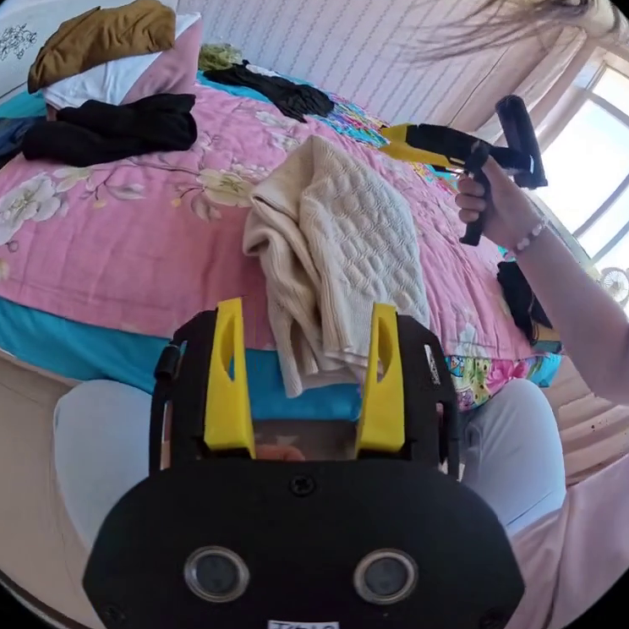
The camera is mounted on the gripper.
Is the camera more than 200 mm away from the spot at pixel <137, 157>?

yes

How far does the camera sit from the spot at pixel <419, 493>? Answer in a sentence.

The distance between the lens and the spot at pixel <419, 493> is 45 mm.

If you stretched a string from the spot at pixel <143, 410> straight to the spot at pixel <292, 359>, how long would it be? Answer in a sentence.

As the crow flies, the spot at pixel <143, 410> to the spot at pixel <292, 359> is 149 mm.

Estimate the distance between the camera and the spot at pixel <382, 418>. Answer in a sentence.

The spot at pixel <382, 418> sits 68 mm from the camera.

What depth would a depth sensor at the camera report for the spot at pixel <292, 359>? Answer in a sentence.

The spot at pixel <292, 359> lies at roughly 218 mm from the camera.

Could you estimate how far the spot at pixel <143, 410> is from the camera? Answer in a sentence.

The range from the camera to the spot at pixel <143, 410> is 175 mm.

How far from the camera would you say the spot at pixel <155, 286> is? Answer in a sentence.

The camera depth at the spot at pixel <155, 286> is 205 mm.

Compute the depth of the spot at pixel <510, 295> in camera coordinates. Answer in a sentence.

From the lens, the spot at pixel <510, 295> is about 596 mm away.

